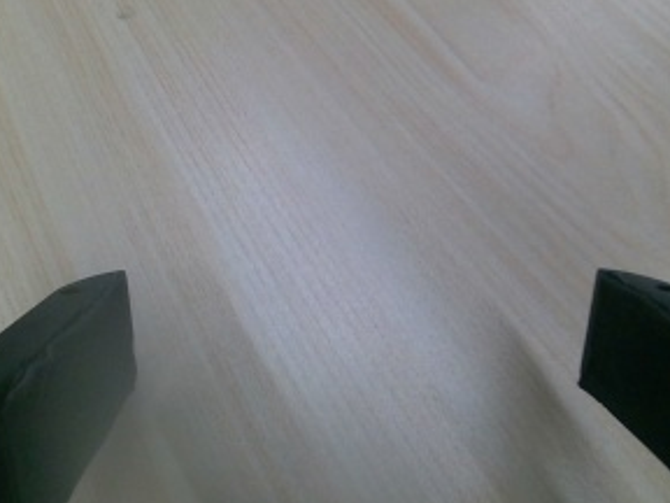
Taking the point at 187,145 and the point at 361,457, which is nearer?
the point at 361,457

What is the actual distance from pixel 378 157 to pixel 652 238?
72 millimetres

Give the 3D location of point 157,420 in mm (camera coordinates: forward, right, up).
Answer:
(103, -37, -35)

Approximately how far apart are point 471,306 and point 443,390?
0.021m

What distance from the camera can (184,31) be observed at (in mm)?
154

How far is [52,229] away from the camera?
0.398 ft

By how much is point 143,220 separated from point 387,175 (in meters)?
0.063

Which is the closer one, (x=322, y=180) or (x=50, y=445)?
(x=50, y=445)

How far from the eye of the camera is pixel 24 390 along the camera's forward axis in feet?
0.189

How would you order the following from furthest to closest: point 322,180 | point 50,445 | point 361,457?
point 322,180, point 361,457, point 50,445

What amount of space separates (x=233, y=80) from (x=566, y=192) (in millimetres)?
97

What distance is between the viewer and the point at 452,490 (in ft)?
0.333

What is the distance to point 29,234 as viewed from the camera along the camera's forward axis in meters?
0.120

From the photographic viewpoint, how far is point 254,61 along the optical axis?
0.492 feet

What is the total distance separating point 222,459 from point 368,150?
8.5cm

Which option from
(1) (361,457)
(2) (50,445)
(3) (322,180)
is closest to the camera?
(2) (50,445)

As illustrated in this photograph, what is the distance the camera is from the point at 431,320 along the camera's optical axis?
0.117 metres

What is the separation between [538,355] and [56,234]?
117 mm

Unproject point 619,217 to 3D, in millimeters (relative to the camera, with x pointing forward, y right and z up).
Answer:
(133, 73, 9)

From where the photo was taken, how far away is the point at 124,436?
0.101 meters

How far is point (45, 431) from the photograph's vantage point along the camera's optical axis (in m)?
0.062

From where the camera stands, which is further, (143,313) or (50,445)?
(143,313)

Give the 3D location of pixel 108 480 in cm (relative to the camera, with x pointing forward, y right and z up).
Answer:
(9.7, -4.5, -4.6)
